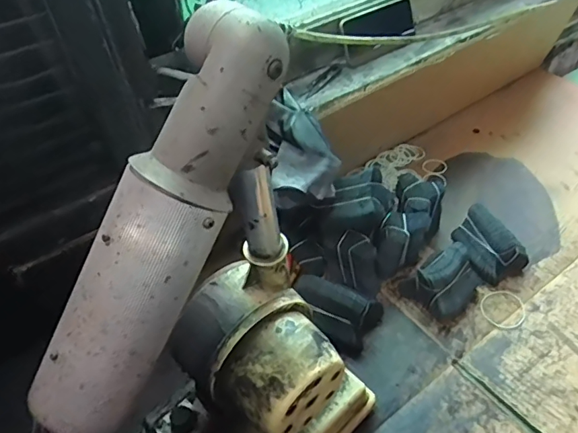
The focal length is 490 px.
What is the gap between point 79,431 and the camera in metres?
0.295

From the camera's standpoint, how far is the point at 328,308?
2.052ft

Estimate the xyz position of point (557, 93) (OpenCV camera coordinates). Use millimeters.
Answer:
(514, -237, 916)

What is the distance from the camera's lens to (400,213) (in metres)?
0.683

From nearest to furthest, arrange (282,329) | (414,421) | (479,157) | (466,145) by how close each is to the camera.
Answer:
1. (282,329)
2. (414,421)
3. (479,157)
4. (466,145)

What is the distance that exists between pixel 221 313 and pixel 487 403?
13.49 inches

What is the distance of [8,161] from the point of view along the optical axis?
0.525 meters

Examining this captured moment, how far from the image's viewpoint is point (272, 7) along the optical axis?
2.453ft

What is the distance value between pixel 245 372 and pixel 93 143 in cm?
31.1

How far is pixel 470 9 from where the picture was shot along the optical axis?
3.076 ft

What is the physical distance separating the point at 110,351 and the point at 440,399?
0.427m

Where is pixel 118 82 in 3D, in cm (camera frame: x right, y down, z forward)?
(-17.8, -14.1, 52.0)

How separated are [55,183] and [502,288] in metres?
0.583

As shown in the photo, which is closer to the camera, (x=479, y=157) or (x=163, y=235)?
(x=163, y=235)

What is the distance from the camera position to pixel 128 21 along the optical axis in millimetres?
526

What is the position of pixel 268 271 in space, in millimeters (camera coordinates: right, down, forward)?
(-18, 50, 442)

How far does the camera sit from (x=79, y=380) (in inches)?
11.30

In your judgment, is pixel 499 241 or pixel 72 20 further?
pixel 499 241

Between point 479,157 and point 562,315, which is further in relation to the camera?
point 479,157

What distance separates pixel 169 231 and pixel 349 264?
0.418 meters

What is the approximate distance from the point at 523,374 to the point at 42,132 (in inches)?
23.98

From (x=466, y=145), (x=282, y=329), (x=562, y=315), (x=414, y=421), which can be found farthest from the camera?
(x=466, y=145)

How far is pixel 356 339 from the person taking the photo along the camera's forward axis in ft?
2.005
